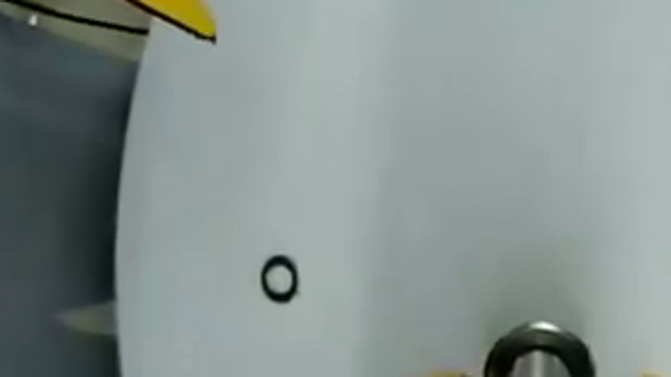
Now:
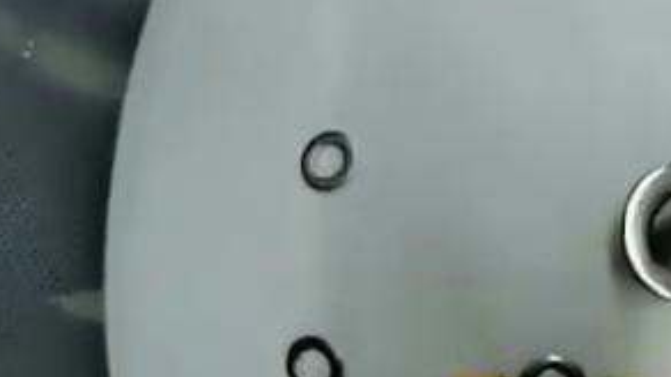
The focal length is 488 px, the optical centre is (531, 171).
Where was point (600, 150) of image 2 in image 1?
[486, 292]
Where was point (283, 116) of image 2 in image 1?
[246, 234]
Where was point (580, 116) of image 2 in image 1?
[472, 261]
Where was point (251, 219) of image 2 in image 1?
[227, 315]
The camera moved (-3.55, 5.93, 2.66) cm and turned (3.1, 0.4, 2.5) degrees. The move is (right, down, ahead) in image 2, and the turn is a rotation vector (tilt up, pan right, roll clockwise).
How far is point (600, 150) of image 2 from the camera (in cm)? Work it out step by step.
Match in image 1: (486, 292)
Lens distortion: small
With the camera's turn undone = (486, 292) rotated by (-3.1, -0.4, -2.5) degrees = (488, 322)
Parallax in y = 322 - 150 = 172 px
Pixels from centre = 322 - 171 = 151 px
Depth = (focal length · move down - pixels from centre · move ahead) / parallax = (488 · 5.93 - 151 · 2.66) / 172 = (2893.84 - 401.66) / 172 = 2492.18 / 172 = 14.5 cm
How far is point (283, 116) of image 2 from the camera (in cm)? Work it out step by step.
Match in image 1: (246, 234)
Lens distortion: too large to triangulate
Depth by eye ≈ 14.7 cm
